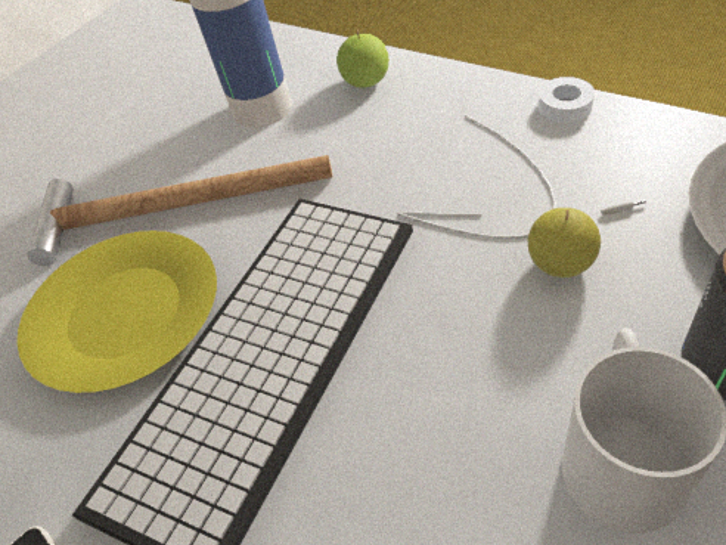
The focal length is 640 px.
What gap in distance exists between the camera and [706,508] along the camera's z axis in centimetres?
43.3

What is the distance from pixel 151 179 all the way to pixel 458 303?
0.404 metres

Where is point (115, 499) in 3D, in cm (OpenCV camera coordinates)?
(-18.5, 17.1, 49.1)

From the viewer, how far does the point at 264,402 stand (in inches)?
20.67

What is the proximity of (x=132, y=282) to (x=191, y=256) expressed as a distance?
0.211 feet

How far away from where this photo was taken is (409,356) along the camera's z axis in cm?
55.1

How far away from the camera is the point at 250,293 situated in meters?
0.603

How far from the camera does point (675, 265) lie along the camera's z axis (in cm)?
56.9

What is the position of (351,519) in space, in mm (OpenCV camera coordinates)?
(-8, 180, 469)

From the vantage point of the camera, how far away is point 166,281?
648mm

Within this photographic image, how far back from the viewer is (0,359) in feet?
2.038

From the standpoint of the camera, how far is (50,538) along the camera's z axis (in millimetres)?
494

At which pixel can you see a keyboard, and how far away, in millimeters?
(245, 392), 534 millimeters

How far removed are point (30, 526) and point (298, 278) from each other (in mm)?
291
